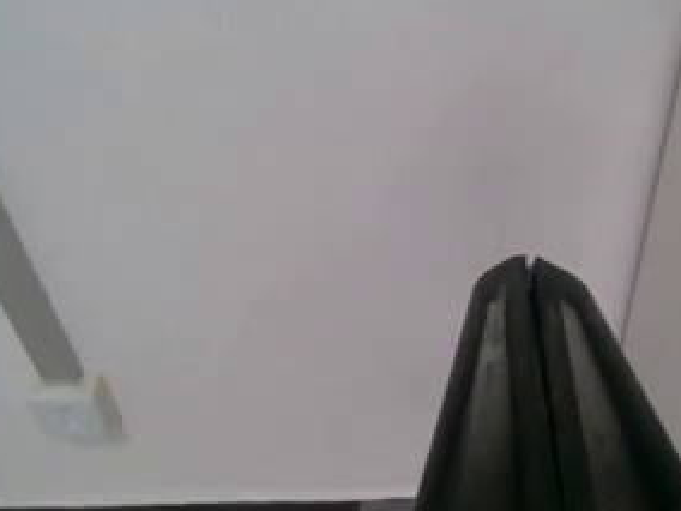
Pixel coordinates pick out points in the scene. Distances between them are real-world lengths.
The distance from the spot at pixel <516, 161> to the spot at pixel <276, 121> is 0.18 metres.
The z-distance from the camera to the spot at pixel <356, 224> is 0.66 metres.
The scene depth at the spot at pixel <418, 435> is 0.82 metres.
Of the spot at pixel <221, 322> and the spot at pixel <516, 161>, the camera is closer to the spot at pixel <516, 161>.
